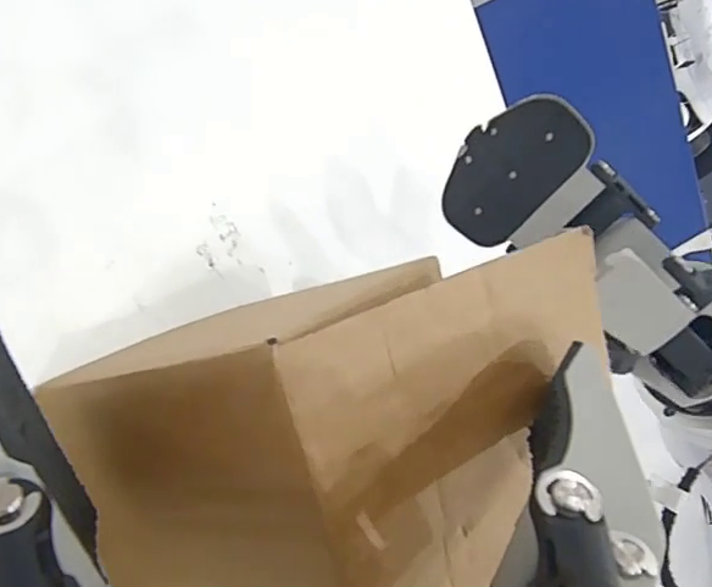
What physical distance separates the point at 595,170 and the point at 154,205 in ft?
0.547

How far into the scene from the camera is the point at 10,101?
0.500 feet

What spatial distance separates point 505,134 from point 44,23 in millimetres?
160

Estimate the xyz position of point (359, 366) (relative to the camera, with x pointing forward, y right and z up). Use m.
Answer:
(0.099, 0.001, -0.013)

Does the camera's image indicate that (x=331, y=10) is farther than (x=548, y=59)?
No

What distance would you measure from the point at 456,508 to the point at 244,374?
0.175 feet

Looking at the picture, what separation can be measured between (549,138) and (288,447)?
17.9 cm

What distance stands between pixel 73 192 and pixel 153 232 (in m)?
0.028

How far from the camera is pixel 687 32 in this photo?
1971 millimetres

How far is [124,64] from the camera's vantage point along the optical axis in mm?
189

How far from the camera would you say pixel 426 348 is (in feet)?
0.358

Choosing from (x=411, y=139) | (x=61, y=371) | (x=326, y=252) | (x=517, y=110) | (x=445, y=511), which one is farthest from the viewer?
(x=411, y=139)

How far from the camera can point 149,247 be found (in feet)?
0.596

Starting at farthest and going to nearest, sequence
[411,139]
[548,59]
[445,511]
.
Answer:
[548,59] > [411,139] > [445,511]

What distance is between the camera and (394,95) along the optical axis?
1.166 ft

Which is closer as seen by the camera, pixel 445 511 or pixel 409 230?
pixel 445 511

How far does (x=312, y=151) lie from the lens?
27.1 cm

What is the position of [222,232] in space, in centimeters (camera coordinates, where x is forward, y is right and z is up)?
(21.1, -4.8, 2.2)

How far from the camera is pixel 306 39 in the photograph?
0.285 meters

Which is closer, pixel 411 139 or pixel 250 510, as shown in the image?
pixel 250 510

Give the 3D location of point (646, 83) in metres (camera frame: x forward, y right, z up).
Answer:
(0.965, 0.461, 0.332)

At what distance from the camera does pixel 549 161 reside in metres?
0.229

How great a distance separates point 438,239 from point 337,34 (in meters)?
0.130
